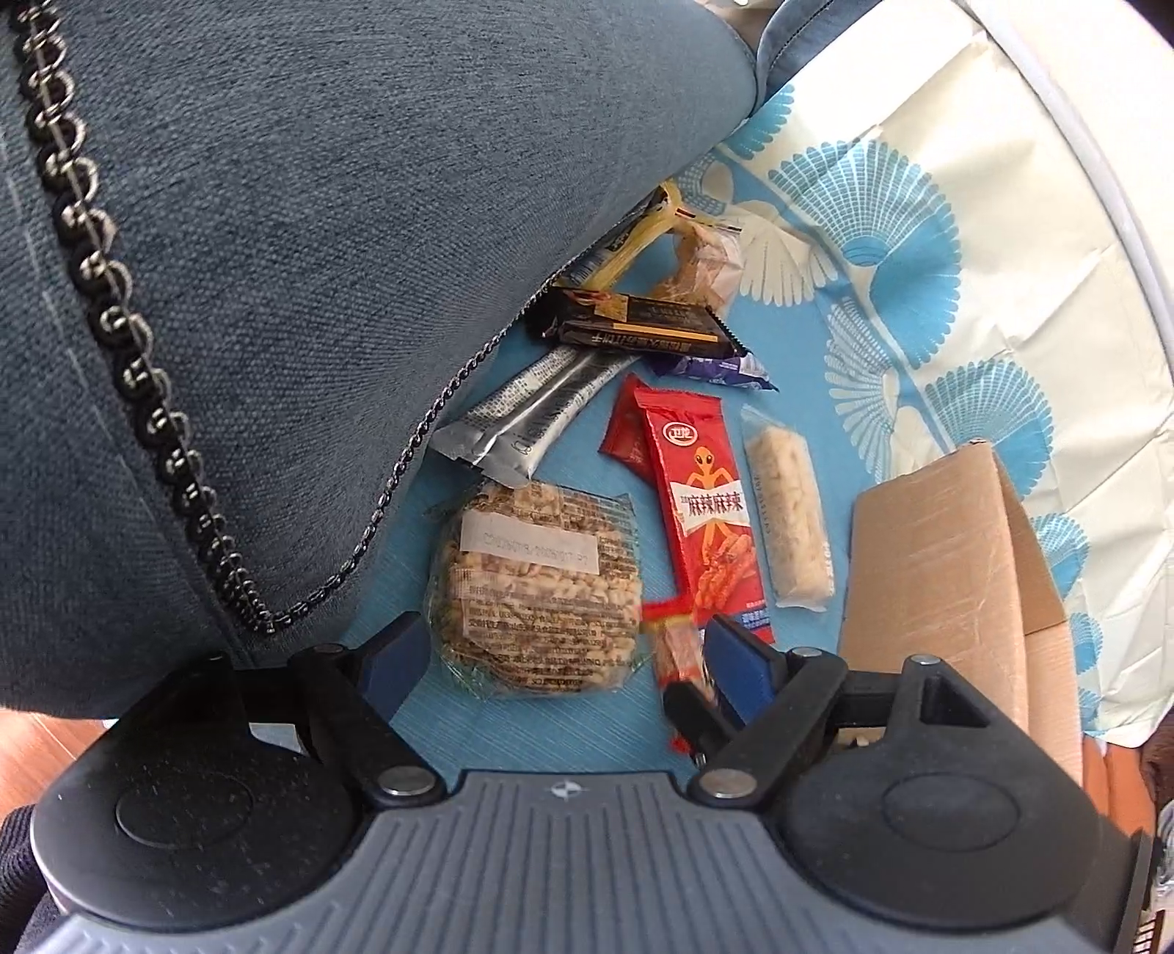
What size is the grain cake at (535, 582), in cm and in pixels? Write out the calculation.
Physical span ≈ 7.8 cm
Opposite edges: (534, 692), (536, 480)
Span in the image = √((536 - 534)² + (692 - 480)²) = 212 px
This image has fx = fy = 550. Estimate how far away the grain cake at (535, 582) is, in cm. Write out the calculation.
Depth = focal length · physical span / span in the image = 550 · 7.8 / 212 = 20.2 cm
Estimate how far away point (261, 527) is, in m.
0.079
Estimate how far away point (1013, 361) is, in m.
0.476
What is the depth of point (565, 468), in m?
0.253
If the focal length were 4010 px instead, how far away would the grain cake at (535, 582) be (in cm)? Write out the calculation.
Depth = focal length · physical span / span in the image = 4010 · 7.8 / 212 = 147.5 cm
